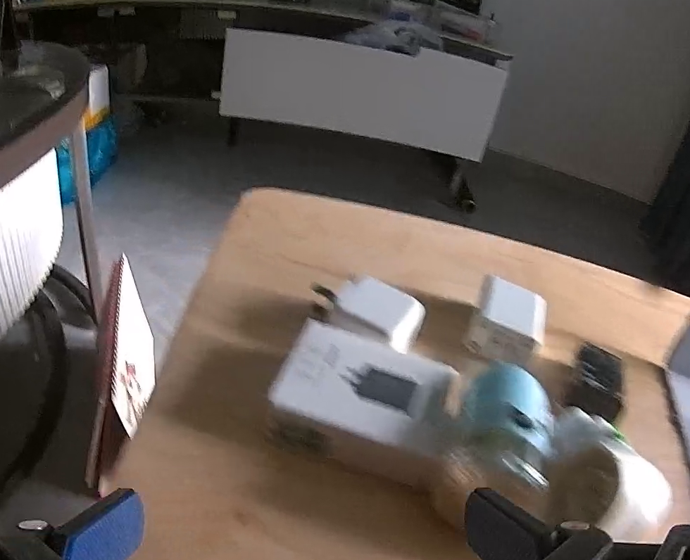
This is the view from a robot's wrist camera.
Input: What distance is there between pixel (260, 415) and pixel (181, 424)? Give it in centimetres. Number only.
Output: 3.5
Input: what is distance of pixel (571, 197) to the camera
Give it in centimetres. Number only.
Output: 155.1
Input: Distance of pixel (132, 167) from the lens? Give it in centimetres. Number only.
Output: 118.4
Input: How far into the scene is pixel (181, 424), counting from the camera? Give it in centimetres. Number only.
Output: 21.0
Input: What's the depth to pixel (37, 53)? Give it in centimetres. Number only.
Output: 50.0
